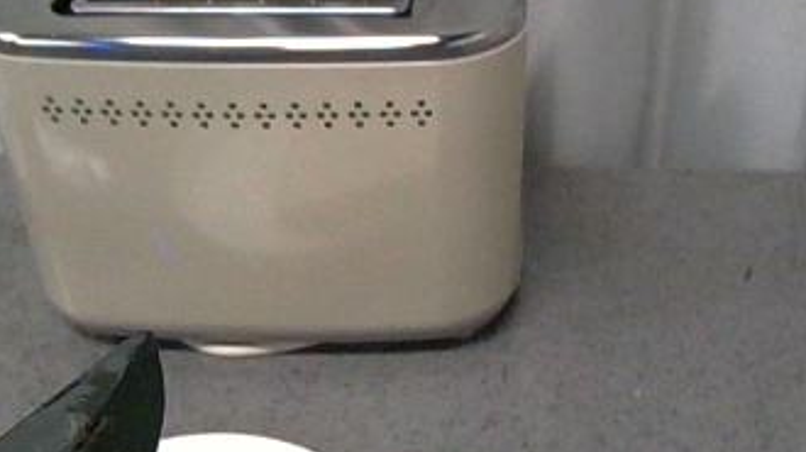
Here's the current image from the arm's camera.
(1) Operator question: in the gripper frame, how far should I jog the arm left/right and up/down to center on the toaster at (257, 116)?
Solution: Left 10cm and down 13cm
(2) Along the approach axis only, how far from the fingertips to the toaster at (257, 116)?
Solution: 29cm
